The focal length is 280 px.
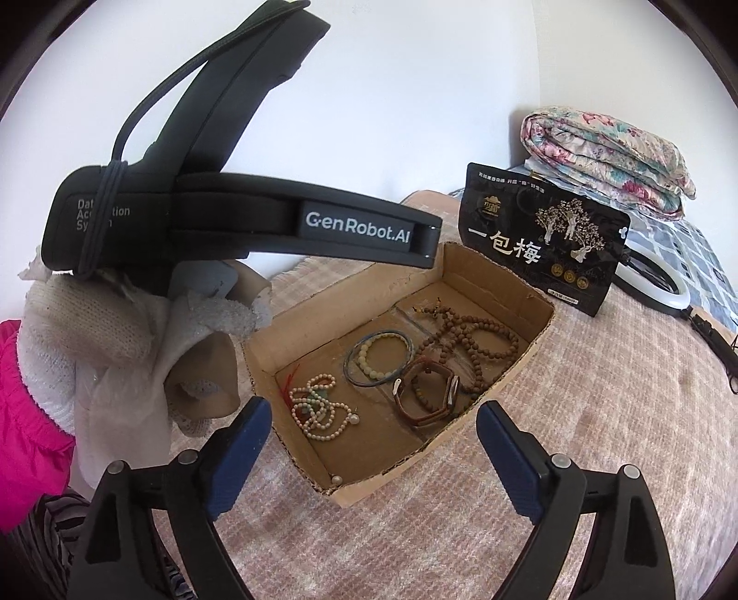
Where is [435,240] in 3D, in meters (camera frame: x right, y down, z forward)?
(0.022, -0.028, 0.095)

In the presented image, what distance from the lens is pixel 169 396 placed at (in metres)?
0.089

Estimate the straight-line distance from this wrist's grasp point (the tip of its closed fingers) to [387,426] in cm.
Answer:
11.5

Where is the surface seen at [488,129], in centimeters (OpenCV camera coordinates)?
(37.8, -61.3, 70.5)

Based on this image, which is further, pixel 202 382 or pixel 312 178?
pixel 312 178

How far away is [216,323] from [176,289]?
0.020 m

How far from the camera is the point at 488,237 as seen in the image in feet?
1.180

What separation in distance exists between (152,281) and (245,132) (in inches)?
13.20

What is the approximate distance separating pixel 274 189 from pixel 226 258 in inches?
0.82

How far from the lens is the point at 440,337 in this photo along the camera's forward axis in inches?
11.38

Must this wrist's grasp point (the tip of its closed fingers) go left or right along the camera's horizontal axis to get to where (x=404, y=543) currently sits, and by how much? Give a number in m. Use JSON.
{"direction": "right", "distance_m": 0.024}

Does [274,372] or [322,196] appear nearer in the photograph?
[322,196]

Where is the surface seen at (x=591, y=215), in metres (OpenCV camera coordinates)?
(0.259, -0.124, 0.242)

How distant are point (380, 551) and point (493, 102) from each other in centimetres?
108.9

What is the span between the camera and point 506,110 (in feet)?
2.407

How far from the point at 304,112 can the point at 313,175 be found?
105 millimetres

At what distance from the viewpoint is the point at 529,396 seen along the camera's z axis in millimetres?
235

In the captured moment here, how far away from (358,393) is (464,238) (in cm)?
27.7

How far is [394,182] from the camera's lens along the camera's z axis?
532mm

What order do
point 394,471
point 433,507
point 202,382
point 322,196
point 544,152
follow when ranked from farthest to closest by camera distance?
point 544,152 > point 433,507 > point 394,471 > point 202,382 > point 322,196

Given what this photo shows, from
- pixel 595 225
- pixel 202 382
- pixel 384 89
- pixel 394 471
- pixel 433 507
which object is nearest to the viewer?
pixel 202 382

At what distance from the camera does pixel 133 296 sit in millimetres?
68

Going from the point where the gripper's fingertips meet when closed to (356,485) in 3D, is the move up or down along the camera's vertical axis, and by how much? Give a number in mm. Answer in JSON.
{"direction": "down", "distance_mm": 61}

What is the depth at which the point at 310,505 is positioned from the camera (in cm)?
18.9

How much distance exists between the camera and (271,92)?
0.277 metres

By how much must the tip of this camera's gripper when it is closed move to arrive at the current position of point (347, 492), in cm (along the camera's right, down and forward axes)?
(-1.6, 7.0, 2.4)
